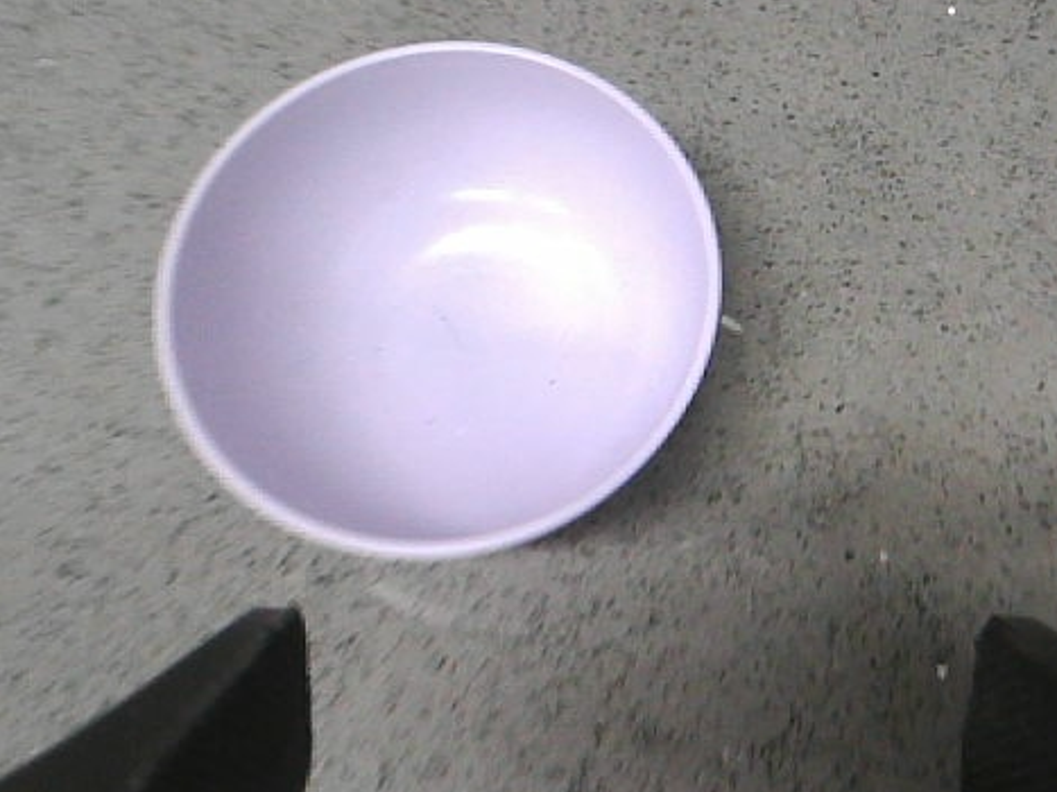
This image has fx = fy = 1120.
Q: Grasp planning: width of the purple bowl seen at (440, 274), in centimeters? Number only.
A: 13
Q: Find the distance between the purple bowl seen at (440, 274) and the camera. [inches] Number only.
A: 13
